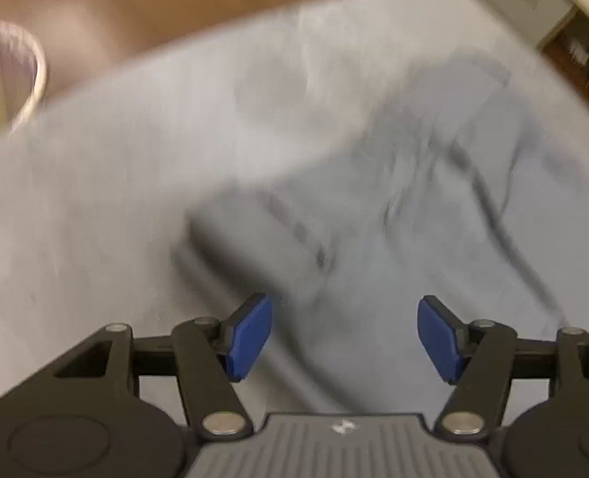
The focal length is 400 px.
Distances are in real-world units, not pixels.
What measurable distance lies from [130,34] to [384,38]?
3.114ft

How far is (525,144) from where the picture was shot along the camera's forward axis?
32.7 cm

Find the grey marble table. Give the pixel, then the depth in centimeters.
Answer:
(98,181), 20.4 centimeters

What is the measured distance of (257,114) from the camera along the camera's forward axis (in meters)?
0.253

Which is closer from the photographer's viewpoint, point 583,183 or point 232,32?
point 232,32

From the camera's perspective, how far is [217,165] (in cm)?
23.2

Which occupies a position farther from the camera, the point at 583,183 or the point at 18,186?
the point at 583,183

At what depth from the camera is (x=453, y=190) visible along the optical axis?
0.901 ft

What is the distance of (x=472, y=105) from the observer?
32.3 centimetres

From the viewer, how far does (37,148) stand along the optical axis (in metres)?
0.198

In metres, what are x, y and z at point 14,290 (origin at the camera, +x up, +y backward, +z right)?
(-0.028, -0.169, -0.144)

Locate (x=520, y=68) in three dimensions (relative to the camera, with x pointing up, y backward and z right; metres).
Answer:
(0.208, -0.406, 0.273)

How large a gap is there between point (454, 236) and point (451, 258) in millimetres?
18

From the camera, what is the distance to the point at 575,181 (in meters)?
0.334

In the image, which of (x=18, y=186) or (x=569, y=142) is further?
(x=569, y=142)

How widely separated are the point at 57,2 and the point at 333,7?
3.780ft

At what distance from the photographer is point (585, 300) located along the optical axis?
0.273 m

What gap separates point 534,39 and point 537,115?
1.199 m
